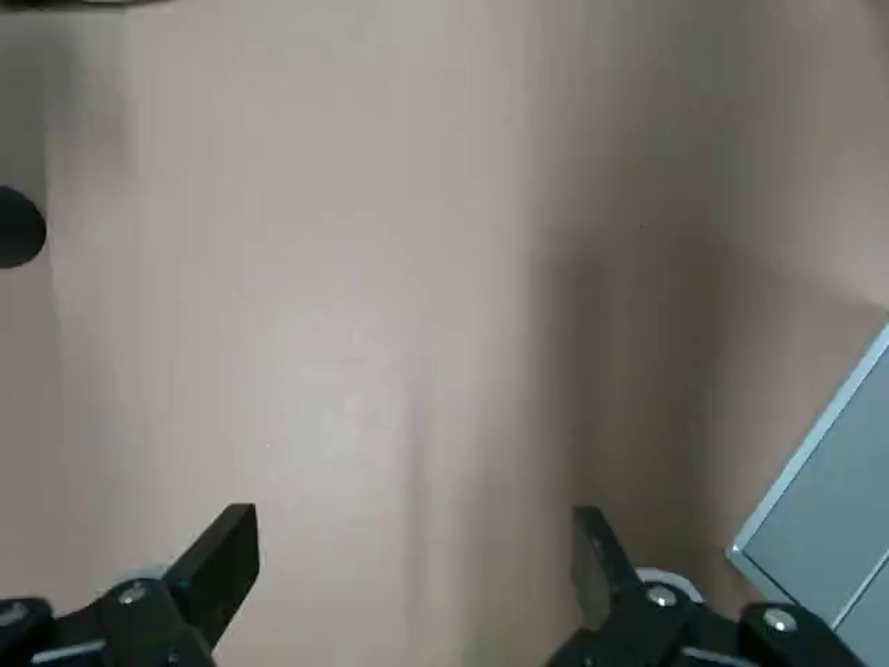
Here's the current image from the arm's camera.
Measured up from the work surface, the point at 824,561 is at 12 cm.
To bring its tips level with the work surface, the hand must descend 48 cm.
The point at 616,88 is 0 cm above the work surface.
